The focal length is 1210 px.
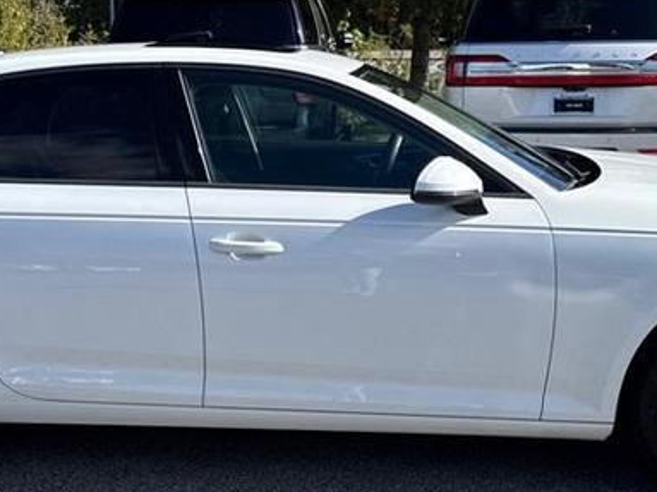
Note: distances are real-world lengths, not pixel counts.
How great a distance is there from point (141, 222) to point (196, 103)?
0.50 meters

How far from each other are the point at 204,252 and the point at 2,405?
37.4 inches

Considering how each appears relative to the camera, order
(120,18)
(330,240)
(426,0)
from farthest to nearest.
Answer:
1. (426,0)
2. (120,18)
3. (330,240)

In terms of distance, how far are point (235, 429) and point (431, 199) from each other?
1.35 m

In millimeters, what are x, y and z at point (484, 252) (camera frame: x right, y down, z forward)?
(518, 24, 4079)

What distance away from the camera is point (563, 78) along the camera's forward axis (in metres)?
8.81

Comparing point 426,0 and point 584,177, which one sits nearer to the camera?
point 584,177

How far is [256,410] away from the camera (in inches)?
166

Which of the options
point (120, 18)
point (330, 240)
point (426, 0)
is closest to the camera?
point (330, 240)

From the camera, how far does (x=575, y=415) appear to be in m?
4.19

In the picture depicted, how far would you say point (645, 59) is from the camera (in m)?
8.80

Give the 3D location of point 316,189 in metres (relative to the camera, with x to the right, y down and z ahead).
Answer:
(-0.04, -0.20, 4.22)

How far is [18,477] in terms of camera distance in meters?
4.41

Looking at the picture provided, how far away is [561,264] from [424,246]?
0.46 m

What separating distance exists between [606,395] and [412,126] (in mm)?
1138

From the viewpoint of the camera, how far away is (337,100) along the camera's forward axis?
4328 millimetres

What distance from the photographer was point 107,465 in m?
4.55

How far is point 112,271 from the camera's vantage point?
412 centimetres

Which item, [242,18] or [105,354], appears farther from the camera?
[242,18]

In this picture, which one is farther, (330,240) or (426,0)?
(426,0)

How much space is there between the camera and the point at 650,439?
13.8 ft

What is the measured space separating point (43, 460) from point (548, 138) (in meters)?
5.30

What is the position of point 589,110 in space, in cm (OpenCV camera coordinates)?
(186, -97, 882)
